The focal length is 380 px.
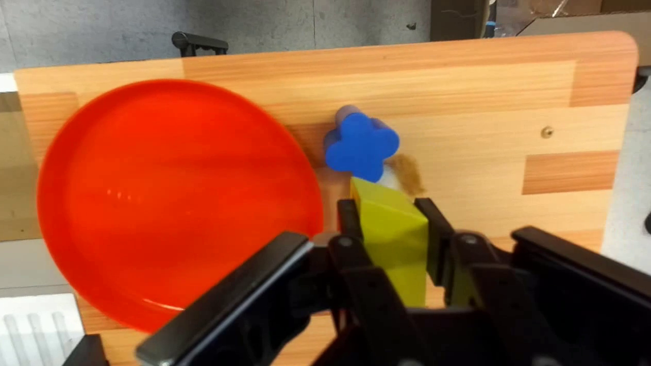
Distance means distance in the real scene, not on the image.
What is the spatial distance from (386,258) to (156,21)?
2.557ft

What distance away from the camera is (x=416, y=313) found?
0.097 m

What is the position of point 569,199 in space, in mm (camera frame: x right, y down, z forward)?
(177, 12, 274)

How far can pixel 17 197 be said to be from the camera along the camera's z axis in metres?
0.359

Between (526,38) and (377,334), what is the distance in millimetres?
240

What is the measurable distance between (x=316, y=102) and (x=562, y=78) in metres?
0.165

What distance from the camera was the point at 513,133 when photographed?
0.263m

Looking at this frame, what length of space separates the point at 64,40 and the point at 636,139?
1.257 metres

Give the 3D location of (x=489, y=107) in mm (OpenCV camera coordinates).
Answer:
(111, -51, 257)

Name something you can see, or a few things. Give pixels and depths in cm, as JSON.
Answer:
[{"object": "orange plate", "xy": [171, 203], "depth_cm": 26.2}, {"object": "wooden countertop", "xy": [485, 100], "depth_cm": 25.6}, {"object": "blue flower-shaped block", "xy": [362, 145], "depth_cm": 21.7}, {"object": "yellow wedge-like block", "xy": [394, 244], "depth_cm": 14.9}]

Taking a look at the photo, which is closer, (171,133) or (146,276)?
(171,133)

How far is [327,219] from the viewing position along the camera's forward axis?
275 mm

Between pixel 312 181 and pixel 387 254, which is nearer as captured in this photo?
pixel 387 254

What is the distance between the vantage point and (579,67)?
25.2cm

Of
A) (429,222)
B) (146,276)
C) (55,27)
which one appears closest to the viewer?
(429,222)

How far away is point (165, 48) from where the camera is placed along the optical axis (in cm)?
76.3

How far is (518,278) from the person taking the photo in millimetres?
101

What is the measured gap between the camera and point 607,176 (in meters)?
0.272
